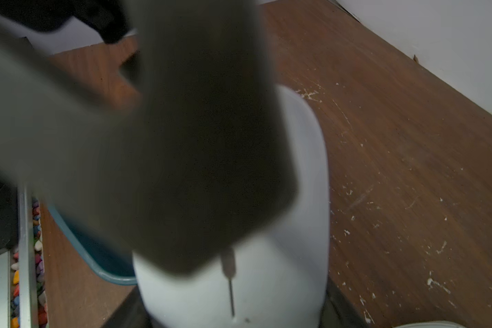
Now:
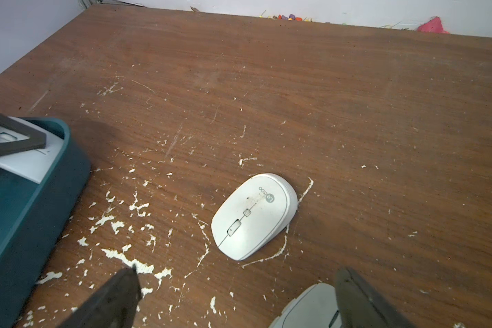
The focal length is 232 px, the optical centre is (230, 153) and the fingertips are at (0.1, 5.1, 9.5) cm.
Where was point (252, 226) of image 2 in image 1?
out of view
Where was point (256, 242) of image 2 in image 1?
out of view
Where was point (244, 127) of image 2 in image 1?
[444, 243]
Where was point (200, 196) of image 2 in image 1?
[373, 284]
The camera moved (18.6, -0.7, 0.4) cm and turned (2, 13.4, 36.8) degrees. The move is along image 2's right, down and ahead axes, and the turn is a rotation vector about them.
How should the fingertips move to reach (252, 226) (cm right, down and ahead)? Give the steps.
Same point in image 1: out of view, so can't triangulate
Estimated depth ≈ 23.1 cm
Right of the camera ≈ 2.1 cm
Down from the camera ≈ 6.8 cm
From the fingertips = (right, down, depth) - fingertips = (2.1, 6.8, 23.1) - (0.1, 5.1, 9.5) = (2.0, 1.7, 13.6) cm
Between the fingers? no
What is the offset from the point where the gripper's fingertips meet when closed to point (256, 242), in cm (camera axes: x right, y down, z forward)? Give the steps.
Same point in image 1: out of view, so can't triangulate
Estimated depth ≈ 22.2 cm
Right of the camera ≈ 2.5 cm
Down from the camera ≈ 7.9 cm
From the fingertips = (right, down, depth) - fingertips = (2.5, 7.9, 22.2) - (0.1, 5.1, 9.5) = (2.4, 2.8, 12.7) cm
Between the fingers? no
